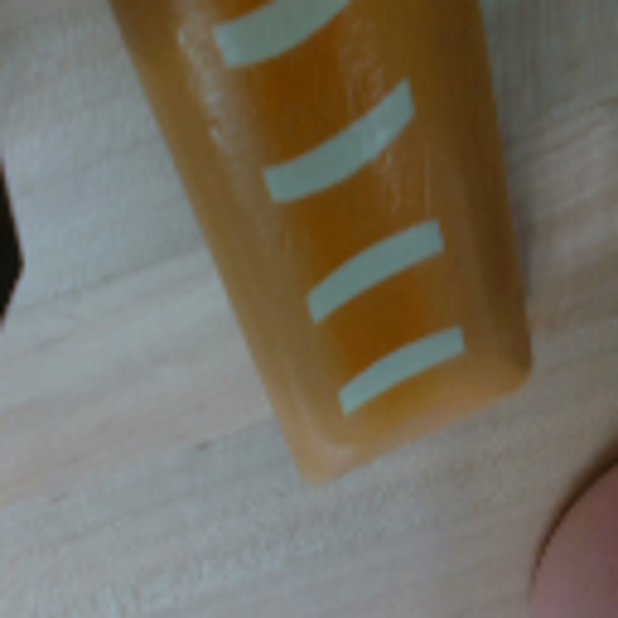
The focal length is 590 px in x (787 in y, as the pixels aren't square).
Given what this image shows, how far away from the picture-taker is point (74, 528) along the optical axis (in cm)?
14.8

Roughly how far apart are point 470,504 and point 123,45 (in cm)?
11.2

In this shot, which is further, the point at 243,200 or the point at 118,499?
the point at 118,499

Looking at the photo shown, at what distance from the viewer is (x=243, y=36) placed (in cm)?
8.3

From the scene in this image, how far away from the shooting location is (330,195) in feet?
0.303

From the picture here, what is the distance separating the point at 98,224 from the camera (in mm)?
114

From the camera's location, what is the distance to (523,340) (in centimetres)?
11.3

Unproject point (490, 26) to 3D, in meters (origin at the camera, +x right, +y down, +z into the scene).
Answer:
(0.031, -0.036, 0.103)

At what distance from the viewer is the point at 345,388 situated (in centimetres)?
10.7

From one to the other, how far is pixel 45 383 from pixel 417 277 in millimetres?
82

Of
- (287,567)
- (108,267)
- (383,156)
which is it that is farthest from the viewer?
(287,567)

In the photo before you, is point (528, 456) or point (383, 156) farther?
point (528, 456)

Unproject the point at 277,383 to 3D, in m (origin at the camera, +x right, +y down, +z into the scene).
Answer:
(-0.006, 0.011, 0.112)

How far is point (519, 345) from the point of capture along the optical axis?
0.111 meters

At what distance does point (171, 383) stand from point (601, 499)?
0.337ft

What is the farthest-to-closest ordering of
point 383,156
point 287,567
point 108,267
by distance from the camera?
point 287,567 → point 108,267 → point 383,156

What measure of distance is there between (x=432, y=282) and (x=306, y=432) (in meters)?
0.033

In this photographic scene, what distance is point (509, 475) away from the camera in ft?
0.482

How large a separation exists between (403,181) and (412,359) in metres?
0.024

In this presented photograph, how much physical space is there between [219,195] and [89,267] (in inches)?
1.43

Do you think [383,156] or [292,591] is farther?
[292,591]

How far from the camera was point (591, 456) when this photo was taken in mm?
145

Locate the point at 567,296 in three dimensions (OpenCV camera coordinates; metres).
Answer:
(0.054, -0.002, 0.125)
